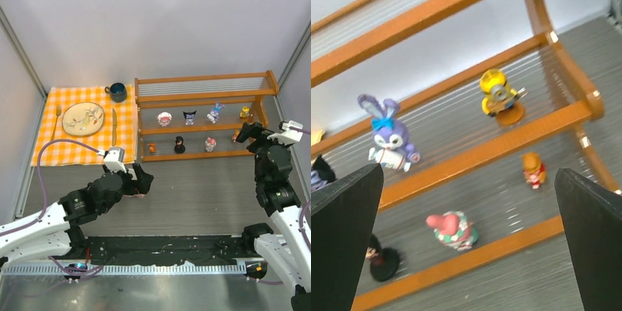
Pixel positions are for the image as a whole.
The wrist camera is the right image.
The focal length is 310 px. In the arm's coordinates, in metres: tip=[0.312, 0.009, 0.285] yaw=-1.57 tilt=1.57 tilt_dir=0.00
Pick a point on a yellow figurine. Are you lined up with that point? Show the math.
Yellow figurine: at (496, 93)
Spot straight below the gripper: (561, 295)
Gap right in the image: about -0.003 m
Gap up in the image: about 0.133 m
Image right, in the arm's axes = (cos(yaw), sin(yaw)) = (cos(-1.57), sin(-1.57)) = (0.001, -1.000)
Image up, in the arm's axes = (-sin(yaw), cos(yaw)) = (1.000, 0.001)
Move = gap right * image right + gap up * image up = -0.003 * (0.001, -1.000) + 0.133 * (1.000, 0.001) = (0.133, 0.003) m
Target = tip + move = (0.312, 0.009) + (0.133, 0.003) = (0.445, 0.012) m
Length of the move = sqrt(0.133^2 + 0.003^2) = 0.133 m
Lined up (within 0.02 m)? 0.133 >= 0.02, so no
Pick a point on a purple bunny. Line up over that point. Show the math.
Purple bunny: at (387, 139)
Spot straight below the gripper: (561, 295)
Gap right in the image: about -0.116 m
Gap up in the image: about 0.110 m
Image right, in the arm's axes = (cos(yaw), sin(yaw)) = (cos(-1.57), sin(-1.57)) = (0.001, -1.000)
Image up, in the arm's axes = (-sin(yaw), cos(yaw)) = (1.000, 0.001)
Move = gap right * image right + gap up * image up = -0.116 * (0.001, -1.000) + 0.110 * (1.000, 0.001) = (0.110, 0.116) m
Target = tip + move = (0.312, 0.009) + (0.110, 0.116) = (0.422, 0.125) m
Length of the move = sqrt(0.110^2 + 0.116^2) = 0.160 m
Already lined up (within 0.02 m)? 0.160 >= 0.02, so no
